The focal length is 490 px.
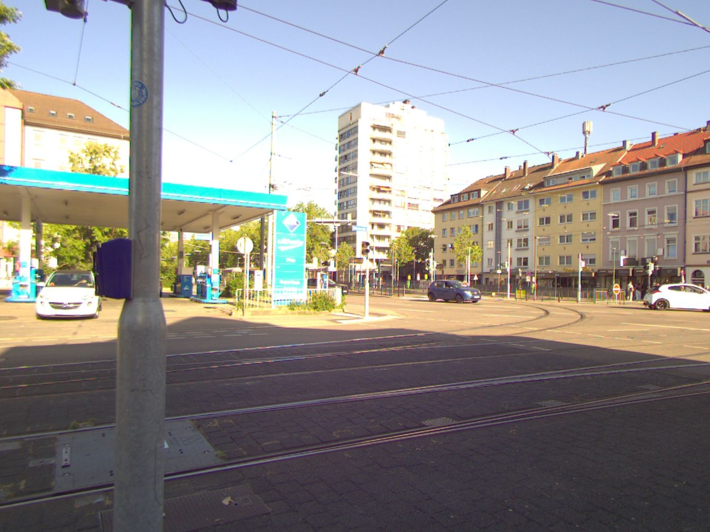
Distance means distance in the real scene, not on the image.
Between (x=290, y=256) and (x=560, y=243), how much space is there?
57.6 m

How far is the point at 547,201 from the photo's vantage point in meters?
70.4

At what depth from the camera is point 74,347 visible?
943cm

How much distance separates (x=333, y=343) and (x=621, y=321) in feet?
35.8

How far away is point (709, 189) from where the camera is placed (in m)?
52.6

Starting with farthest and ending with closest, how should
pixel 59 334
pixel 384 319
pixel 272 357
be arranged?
pixel 384 319 → pixel 59 334 → pixel 272 357

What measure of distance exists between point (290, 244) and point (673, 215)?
52885 millimetres

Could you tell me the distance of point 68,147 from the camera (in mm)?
50308

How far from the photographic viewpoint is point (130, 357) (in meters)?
7.89

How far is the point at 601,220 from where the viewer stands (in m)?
63.2

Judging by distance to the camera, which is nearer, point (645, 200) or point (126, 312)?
point (126, 312)

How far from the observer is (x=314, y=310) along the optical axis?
1934 cm

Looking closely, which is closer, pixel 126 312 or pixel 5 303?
pixel 126 312

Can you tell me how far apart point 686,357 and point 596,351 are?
4.78 ft

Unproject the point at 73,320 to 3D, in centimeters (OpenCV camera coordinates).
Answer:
(-817, 154, 1430)

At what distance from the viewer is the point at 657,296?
2631 centimetres

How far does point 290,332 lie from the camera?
40.1ft

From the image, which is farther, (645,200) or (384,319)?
(645,200)

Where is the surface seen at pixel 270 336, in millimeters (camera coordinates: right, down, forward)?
(-1957, 1576, 11368)

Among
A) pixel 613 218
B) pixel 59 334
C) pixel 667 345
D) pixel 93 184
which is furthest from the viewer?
pixel 613 218

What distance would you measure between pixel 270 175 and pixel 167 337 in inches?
885

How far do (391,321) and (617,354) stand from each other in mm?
7516

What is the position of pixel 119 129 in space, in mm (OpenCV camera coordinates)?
(-787, -439, 1660)
